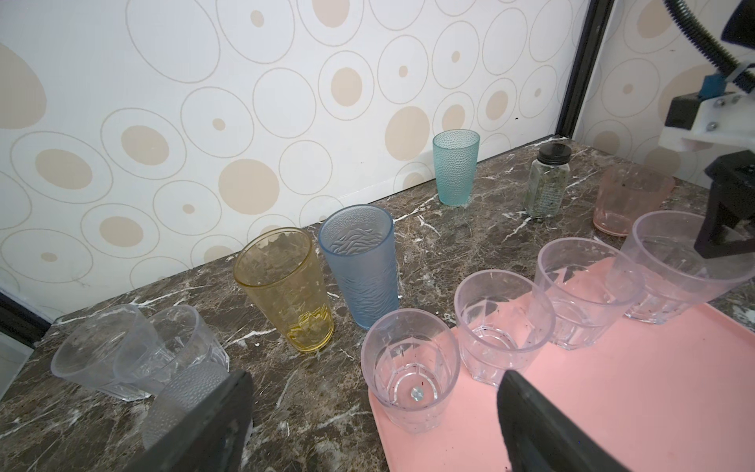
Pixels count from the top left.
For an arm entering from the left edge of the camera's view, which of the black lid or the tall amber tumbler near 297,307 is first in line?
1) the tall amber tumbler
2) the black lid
1
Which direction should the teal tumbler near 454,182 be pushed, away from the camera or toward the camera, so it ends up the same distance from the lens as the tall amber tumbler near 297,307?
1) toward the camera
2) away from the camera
1
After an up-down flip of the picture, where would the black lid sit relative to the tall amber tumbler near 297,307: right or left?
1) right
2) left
1
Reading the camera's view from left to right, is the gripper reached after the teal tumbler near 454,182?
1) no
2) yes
1
